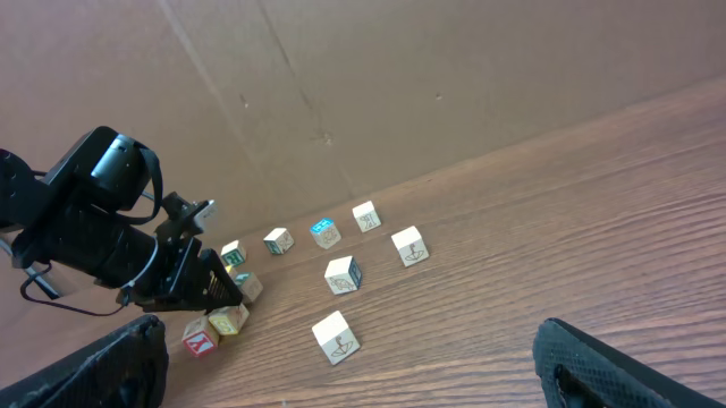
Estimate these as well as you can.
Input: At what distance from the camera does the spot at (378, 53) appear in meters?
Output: Somewhere near 0.540 meters.
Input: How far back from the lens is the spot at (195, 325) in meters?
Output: Maybe 0.442 meters.
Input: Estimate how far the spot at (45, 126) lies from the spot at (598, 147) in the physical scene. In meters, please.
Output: Approximately 0.917 meters.
